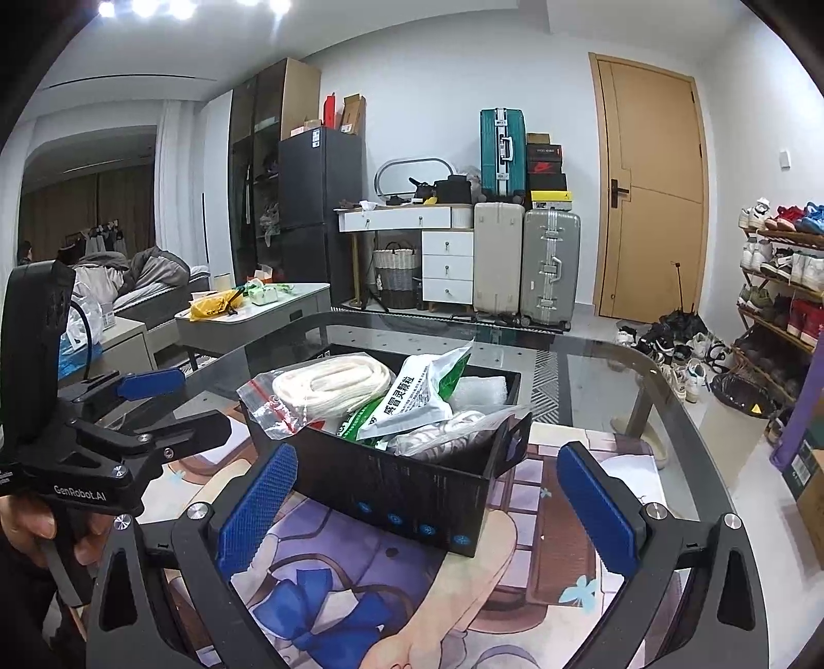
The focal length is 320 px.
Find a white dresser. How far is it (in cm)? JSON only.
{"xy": [447, 249], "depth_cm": 194.5}
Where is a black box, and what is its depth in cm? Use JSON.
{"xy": [539, 182], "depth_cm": 165.6}
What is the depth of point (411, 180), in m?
2.02
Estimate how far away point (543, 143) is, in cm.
163.3
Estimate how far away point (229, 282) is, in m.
1.20
